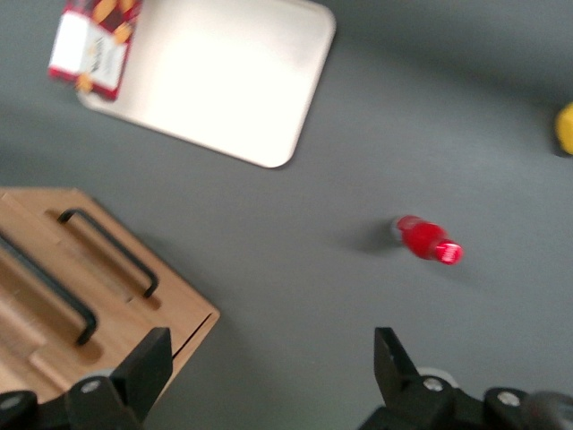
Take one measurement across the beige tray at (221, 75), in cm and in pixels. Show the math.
True span: about 31.5 cm
Edges: (136, 33), (313, 93)
Span in pixels = sqrt((313 - 136)^2 + (93 - 33)^2) = 187 px
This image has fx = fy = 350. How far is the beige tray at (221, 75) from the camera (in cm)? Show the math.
Depth = focal length * true span / span in pixels = 350 * 31.5 / 187 = 59.0 cm
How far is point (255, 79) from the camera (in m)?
0.57
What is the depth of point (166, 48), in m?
0.58
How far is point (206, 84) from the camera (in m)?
0.58
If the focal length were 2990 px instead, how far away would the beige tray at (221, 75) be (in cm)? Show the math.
Depth = focal length * true span / span in pixels = 2990 * 31.5 / 187 = 503.7 cm
